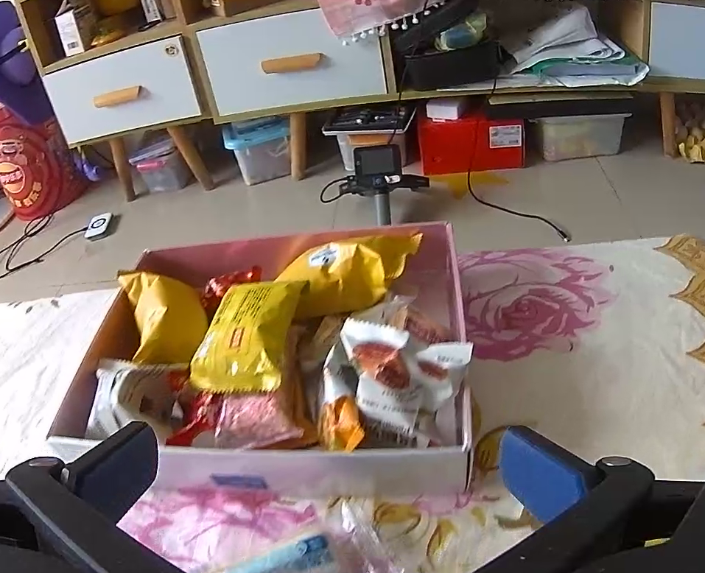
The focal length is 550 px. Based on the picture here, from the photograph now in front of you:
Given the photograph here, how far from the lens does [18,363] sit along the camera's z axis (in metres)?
0.42

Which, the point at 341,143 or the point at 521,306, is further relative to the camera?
the point at 341,143

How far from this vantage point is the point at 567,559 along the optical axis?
6.2cm

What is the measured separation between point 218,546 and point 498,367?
205 millimetres

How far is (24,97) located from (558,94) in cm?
124.2

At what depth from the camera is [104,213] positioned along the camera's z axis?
4.223 feet

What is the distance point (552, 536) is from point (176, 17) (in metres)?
1.27

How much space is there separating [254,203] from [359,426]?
98.4 centimetres

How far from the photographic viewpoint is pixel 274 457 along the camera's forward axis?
26.7 centimetres

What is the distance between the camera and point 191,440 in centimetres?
29.6

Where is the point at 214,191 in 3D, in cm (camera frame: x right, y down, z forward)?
(-32.7, -22.9, 126.7)

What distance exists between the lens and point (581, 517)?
72mm

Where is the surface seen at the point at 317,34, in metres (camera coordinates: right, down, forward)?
(-0.066, -0.489, 0.984)

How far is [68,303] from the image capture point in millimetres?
477

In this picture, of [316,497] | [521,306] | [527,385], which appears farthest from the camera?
[521,306]

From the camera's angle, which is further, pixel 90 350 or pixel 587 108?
pixel 587 108

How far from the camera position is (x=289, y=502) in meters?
0.29

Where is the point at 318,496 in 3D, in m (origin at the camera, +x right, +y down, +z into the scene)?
(-0.018, 0.116, 0.289)

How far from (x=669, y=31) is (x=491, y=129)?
1.474 feet

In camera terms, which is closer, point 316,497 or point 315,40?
point 316,497

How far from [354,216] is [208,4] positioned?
0.55 m

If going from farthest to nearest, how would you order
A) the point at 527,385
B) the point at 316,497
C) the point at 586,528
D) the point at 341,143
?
the point at 341,143 > the point at 527,385 > the point at 316,497 > the point at 586,528

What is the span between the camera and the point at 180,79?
105.3 cm
